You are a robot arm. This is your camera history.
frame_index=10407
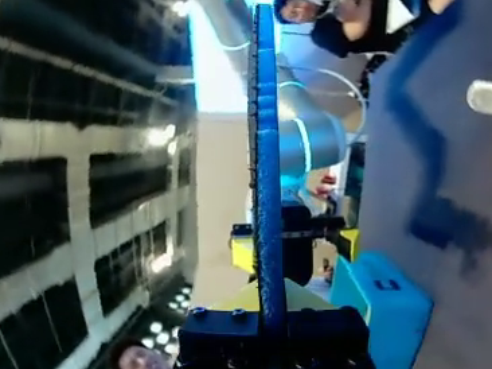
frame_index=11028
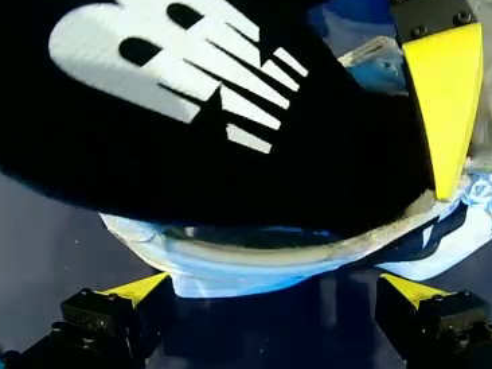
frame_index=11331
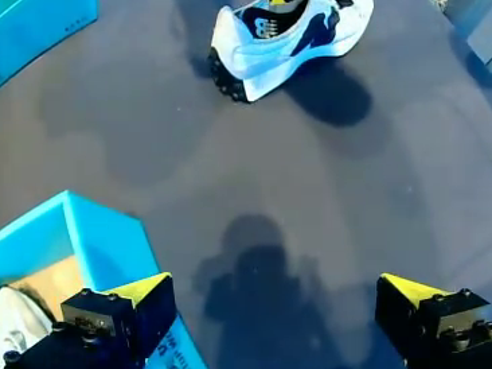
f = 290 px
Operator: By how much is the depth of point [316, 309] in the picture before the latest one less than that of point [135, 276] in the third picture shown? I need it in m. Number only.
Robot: 0.08
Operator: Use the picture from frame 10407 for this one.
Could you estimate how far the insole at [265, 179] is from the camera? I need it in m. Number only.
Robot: 0.08
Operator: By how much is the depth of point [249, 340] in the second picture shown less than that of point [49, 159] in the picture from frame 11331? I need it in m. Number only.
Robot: 0.20
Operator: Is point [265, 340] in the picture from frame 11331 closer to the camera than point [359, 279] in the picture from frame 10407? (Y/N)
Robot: Y
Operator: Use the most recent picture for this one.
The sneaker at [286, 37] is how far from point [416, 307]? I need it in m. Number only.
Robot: 0.30
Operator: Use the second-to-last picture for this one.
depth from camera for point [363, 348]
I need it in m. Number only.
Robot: 0.15
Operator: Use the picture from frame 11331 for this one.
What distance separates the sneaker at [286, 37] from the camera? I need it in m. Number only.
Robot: 0.29
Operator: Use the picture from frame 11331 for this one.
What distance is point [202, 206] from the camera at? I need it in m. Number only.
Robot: 0.33
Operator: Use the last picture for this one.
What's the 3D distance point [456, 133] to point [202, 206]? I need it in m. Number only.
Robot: 0.37
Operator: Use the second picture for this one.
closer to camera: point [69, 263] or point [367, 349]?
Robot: point [367, 349]
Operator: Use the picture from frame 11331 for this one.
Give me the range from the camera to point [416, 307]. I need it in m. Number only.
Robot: 0.08
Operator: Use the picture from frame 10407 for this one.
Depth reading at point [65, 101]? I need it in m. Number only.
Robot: 3.31
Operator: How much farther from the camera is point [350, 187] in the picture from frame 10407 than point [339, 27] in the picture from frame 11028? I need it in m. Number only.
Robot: 1.59
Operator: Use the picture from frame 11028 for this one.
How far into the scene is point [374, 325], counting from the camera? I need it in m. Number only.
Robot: 0.15
